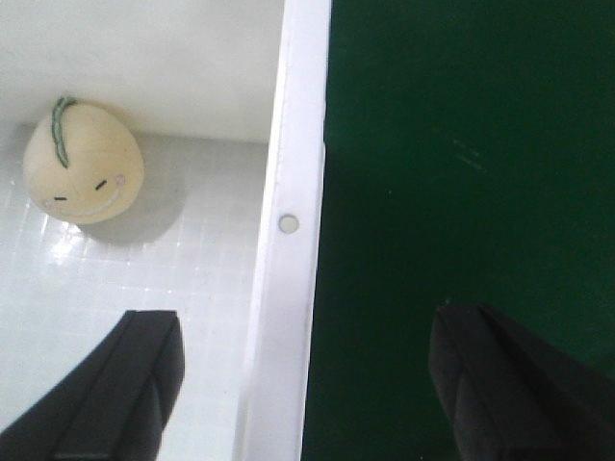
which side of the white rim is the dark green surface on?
the right side

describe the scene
The view looks down on a white bin or tray whose pale rim runs from top to bottom near the middle. A round, cream-colored toy with a face sits inside on the left. To the right is a dark green surface, and two dark, blurry gripper fingers poke in from the bottom.

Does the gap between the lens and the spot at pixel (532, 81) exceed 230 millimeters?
yes

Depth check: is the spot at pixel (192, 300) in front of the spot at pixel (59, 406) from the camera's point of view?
no

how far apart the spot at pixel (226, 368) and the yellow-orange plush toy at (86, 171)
159 millimeters

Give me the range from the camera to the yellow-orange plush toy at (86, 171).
300 millimeters

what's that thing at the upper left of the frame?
round cream toy with a smiley face

